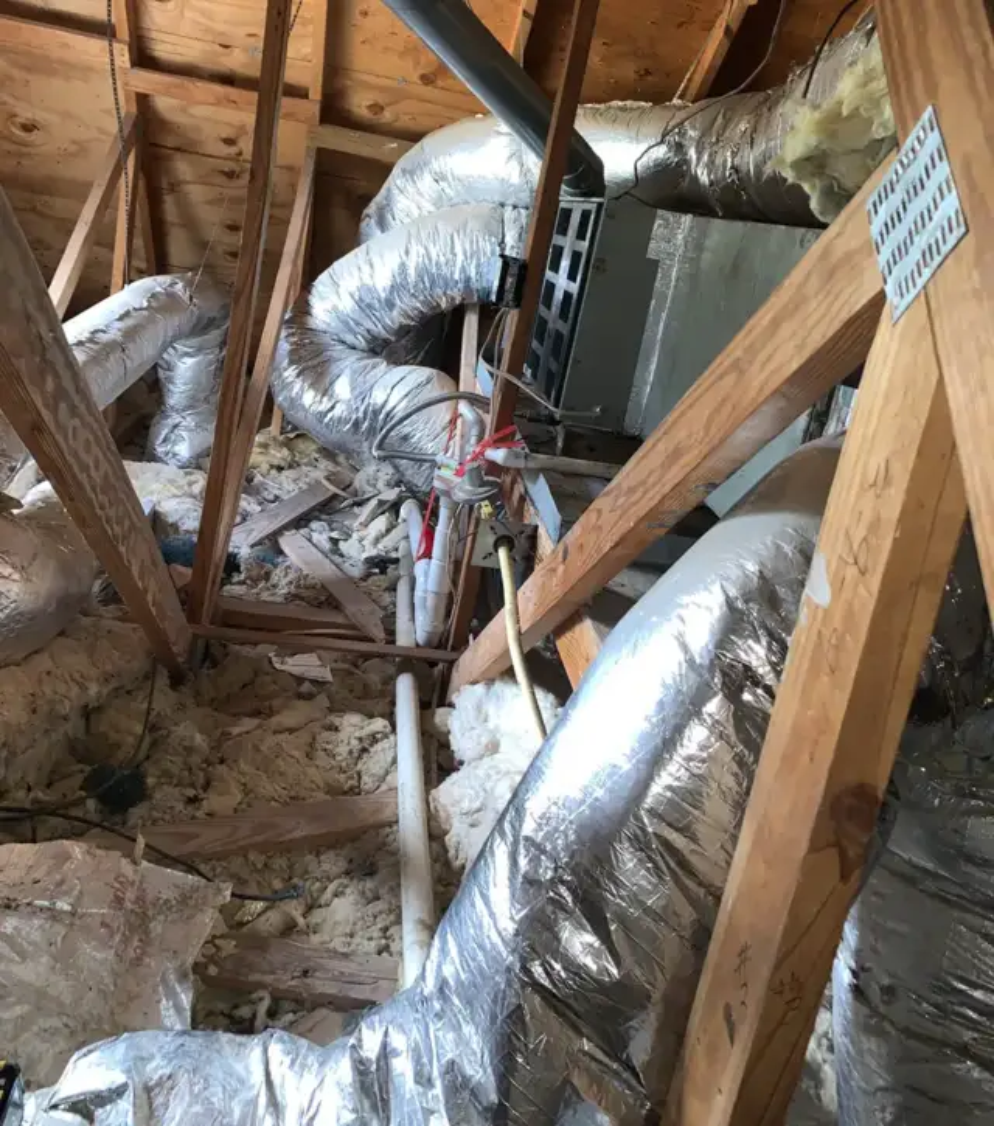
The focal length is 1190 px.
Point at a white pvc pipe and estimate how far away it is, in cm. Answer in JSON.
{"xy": [410, 799], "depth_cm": 225.1}
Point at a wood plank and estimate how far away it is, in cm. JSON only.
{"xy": [713, 429], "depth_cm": 147.9}
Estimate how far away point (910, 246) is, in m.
1.091
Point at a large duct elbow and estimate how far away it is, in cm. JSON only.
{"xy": [645, 154], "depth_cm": 295.8}
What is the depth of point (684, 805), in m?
1.292
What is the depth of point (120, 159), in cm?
360.0
